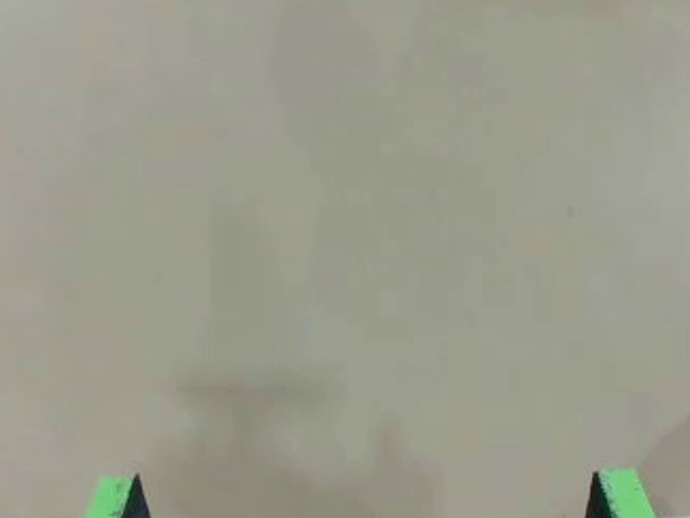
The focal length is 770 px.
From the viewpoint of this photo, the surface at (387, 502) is 16.2 in away.
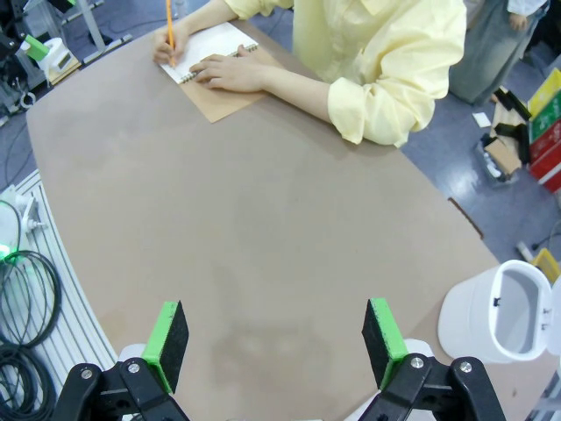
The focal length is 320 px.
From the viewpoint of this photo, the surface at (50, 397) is 17.9 in away.
